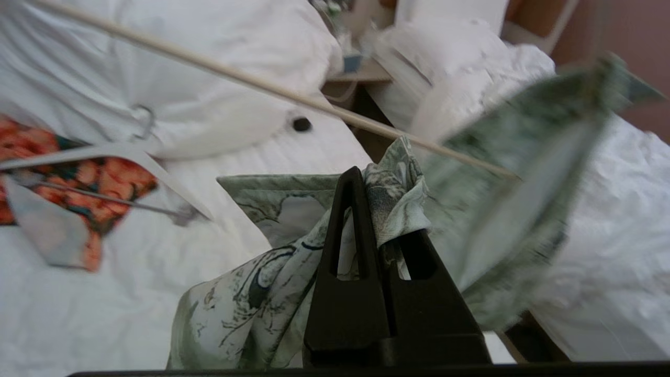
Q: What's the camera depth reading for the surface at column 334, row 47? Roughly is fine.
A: about 1177 mm
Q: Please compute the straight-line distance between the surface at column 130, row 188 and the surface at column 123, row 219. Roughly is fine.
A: about 82 mm
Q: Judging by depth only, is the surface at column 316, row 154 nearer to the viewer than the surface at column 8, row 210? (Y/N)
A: N
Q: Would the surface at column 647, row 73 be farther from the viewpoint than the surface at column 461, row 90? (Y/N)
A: Y
